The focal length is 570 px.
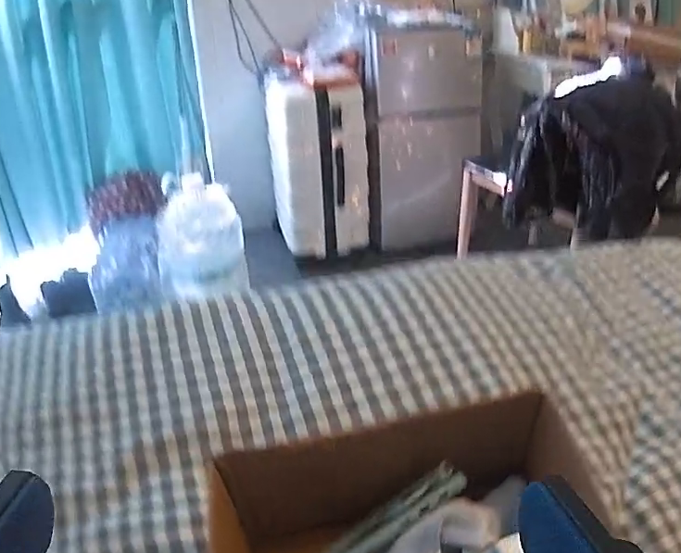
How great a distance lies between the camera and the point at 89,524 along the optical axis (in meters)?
0.381

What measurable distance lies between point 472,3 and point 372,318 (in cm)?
196.6

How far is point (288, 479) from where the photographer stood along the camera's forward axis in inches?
13.46

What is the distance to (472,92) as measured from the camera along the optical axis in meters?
1.889

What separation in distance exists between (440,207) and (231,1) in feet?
3.498

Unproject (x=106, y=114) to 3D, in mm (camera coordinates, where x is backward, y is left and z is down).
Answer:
(-2040, 903, -650)

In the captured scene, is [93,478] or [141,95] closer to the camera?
[93,478]

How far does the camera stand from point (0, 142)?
186.4 centimetres

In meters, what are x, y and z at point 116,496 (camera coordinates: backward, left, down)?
(-0.403, 0.176, 0.174)

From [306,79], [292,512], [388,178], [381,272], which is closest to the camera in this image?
[292,512]

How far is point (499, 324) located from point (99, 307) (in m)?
1.519

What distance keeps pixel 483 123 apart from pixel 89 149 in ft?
5.002

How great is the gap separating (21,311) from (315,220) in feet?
3.488

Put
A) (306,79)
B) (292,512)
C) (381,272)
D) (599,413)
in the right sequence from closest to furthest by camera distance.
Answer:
(292,512), (599,413), (381,272), (306,79)

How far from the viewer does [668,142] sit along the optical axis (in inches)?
45.16

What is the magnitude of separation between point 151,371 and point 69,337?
0.375 feet

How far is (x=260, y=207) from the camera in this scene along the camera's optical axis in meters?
2.252

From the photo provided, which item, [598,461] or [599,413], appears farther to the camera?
[599,413]

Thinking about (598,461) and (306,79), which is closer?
(598,461)

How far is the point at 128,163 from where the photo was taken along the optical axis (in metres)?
2.155

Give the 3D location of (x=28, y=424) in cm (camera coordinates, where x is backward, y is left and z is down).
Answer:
(-45.1, 28.3, 13.3)

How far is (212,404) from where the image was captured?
47.2 cm

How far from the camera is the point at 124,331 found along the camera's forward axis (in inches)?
21.34
